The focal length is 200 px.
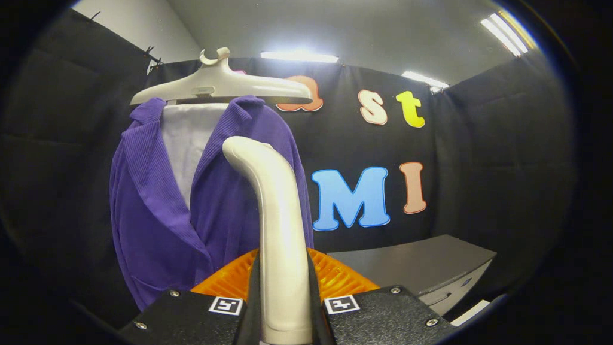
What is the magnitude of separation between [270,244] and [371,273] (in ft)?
1.43

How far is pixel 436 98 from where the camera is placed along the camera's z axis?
1.05 metres

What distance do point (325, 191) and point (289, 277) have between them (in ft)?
2.50

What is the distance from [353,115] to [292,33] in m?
2.24

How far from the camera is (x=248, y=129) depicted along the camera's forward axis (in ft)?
0.91

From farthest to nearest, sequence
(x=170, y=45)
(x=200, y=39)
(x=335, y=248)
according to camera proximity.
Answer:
(x=200, y=39) > (x=170, y=45) > (x=335, y=248)

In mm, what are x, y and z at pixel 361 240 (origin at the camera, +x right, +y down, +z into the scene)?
(262, 360, 839)

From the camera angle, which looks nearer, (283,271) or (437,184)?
(283,271)

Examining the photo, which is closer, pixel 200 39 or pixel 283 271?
pixel 283 271

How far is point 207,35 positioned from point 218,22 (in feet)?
1.18

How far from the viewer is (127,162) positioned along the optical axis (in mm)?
190

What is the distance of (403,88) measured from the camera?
42.39 inches

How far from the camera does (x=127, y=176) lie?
0.693 ft

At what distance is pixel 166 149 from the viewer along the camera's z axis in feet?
0.83

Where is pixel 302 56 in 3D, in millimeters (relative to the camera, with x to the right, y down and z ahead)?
(2, -2080, 2567)

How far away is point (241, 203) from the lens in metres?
0.26

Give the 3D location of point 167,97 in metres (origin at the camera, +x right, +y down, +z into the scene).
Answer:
(-0.268, -0.168, 0.285)

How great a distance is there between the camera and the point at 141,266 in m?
0.21

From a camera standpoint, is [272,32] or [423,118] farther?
[272,32]

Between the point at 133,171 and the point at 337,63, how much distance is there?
3.977 feet

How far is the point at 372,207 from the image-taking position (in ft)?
2.88

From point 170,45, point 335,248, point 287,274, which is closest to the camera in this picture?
point 287,274

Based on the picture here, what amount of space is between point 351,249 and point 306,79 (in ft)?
3.28
